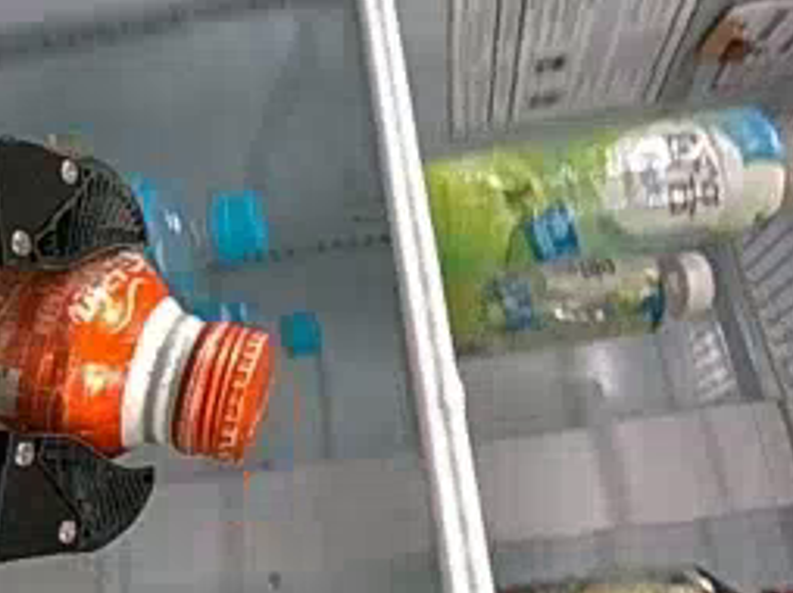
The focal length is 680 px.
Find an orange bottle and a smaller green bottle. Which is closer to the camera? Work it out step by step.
Orange bottle: at (67, 354), depth: about 14.3 cm
Smaller green bottle: at (572, 301), depth: about 41.8 cm
Comparison: 14.3 < 41.8
Answer: orange bottle
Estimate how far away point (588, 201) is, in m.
0.274
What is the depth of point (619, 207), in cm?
27.3
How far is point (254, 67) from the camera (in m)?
0.391
